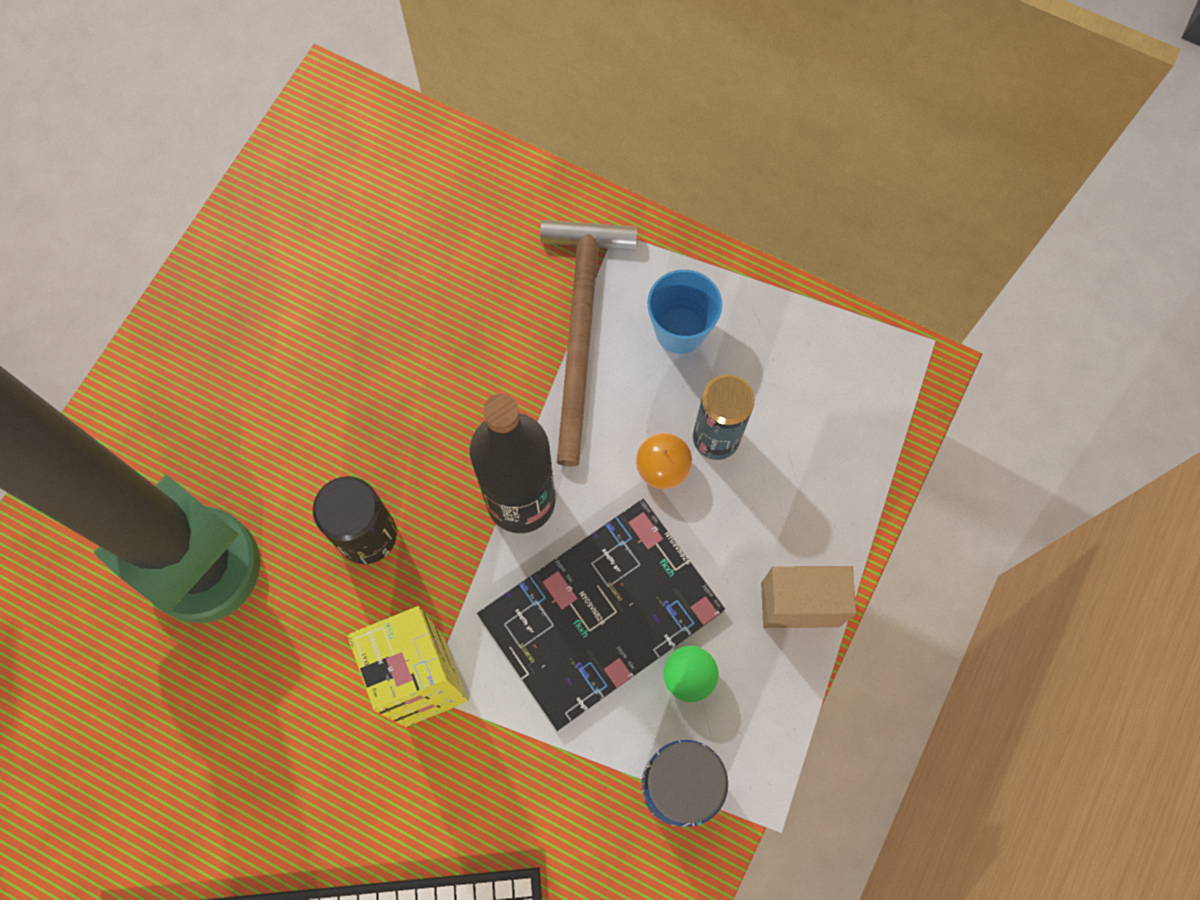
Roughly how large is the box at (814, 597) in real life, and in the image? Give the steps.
True size ≈ 9.3 cm
Edge pixels: (762, 597), (854, 597)
Apparent size = 854 - 762 = 92 px
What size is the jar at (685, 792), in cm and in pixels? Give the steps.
True size ≈ 7.7 cm
Edge pixels: (685, 740), (685, 826)
Apparent size = 826 - 740 = 86 px
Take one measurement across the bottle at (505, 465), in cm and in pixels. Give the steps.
True size ≈ 7.2 cm
Edge pixels: (476, 475), (549, 451)
Apparent size = √((549 - 476)² + (475 - 451)²) = 77 px
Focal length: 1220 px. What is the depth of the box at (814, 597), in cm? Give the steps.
Distance from the camera = focal length × true size / apparent size = 1220 × 9.3 / 92 = 123.3 cm
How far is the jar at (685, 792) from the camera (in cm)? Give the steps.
Distance from the camera = focal length × true size / apparent size = 1220 × 7.7 / 86 = 109.2 cm
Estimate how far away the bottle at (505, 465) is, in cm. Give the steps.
Distance from the camera = focal length × true size / apparent size = 1220 × 7.2 / 77 = 114.1 cm
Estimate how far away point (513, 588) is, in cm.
129.1
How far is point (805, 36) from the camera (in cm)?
134.5
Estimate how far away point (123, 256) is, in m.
2.22
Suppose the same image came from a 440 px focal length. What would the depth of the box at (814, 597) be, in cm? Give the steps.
Distance from the camera = focal length × true size / apparent size = 440 × 9.3 / 92 = 44.5 cm
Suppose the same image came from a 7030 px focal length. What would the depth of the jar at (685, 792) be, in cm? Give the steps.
Distance from the camera = focal length × true size / apparent size = 7030 × 7.7 / 86 = 629.4 cm
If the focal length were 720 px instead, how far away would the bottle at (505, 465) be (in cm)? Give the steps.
Distance from the camera = focal length × true size / apparent size = 720 × 7.2 / 77 = 67.3 cm
